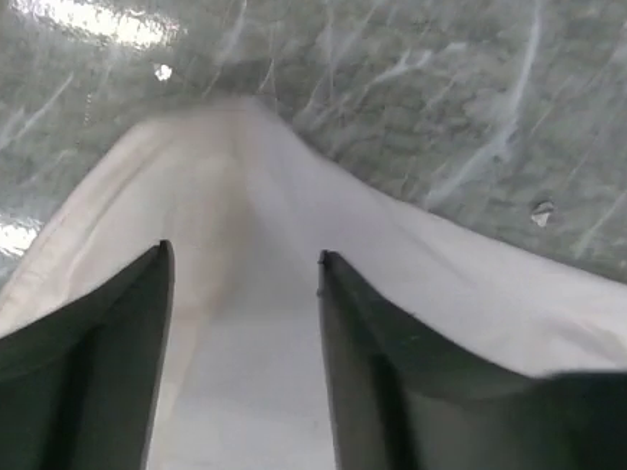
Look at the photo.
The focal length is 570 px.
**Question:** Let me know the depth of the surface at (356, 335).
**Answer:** Approximately 0.095 metres

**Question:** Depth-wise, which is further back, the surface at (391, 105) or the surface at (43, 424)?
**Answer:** The surface at (391, 105)

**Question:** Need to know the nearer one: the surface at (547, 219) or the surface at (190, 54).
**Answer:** The surface at (190, 54)

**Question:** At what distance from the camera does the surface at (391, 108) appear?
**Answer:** Approximately 0.233 metres

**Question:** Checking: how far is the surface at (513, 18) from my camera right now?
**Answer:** Approximately 0.233 metres

